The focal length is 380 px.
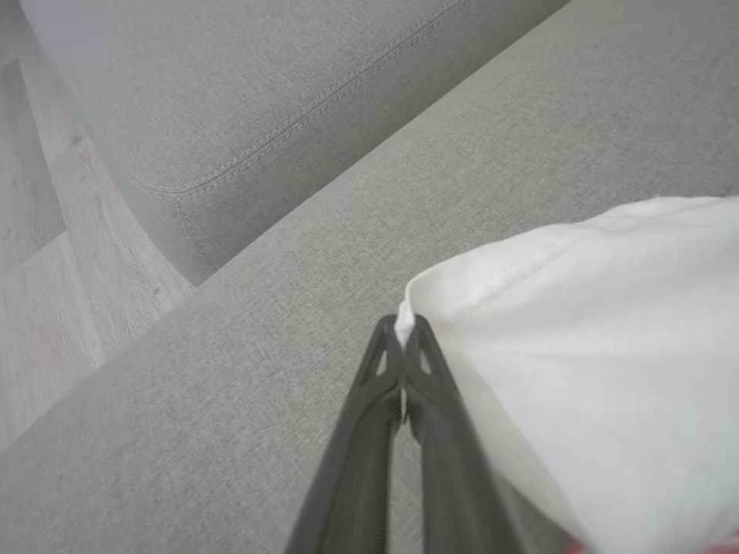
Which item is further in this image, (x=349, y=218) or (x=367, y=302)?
(x=349, y=218)

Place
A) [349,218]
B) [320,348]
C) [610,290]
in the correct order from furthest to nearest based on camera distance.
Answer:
[349,218]
[320,348]
[610,290]

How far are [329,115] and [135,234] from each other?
0.657 meters

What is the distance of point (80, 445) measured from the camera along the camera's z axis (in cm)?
17.7

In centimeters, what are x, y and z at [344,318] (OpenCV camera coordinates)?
(-1.1, 1.8, 16.7)

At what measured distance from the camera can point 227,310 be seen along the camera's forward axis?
19.1 centimetres

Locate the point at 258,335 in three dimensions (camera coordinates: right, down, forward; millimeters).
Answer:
(-50, 26, 177)

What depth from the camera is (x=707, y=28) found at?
0.186 metres

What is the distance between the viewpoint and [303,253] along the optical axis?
0.194 metres

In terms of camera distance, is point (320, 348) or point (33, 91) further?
point (33, 91)

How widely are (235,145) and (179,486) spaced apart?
242mm

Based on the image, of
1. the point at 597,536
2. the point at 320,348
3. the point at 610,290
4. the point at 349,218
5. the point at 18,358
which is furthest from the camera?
the point at 18,358

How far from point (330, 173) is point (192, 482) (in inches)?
9.55

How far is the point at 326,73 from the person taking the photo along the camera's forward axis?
0.306 metres

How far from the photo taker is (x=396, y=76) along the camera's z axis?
1.026 feet

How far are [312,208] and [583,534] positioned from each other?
0.180 metres

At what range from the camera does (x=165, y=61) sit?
0.358 metres

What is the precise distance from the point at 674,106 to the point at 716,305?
0.360 ft

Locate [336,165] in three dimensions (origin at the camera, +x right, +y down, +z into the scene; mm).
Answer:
(-28, -95, 322)

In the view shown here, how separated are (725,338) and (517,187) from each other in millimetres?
98

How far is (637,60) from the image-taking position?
0.188 m

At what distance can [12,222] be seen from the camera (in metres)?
0.930
